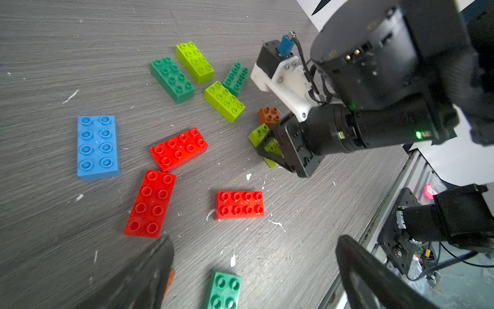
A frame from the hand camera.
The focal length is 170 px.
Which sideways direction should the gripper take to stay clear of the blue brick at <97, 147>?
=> right
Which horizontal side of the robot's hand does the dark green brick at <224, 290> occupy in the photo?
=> left
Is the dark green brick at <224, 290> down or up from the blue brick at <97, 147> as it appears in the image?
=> down
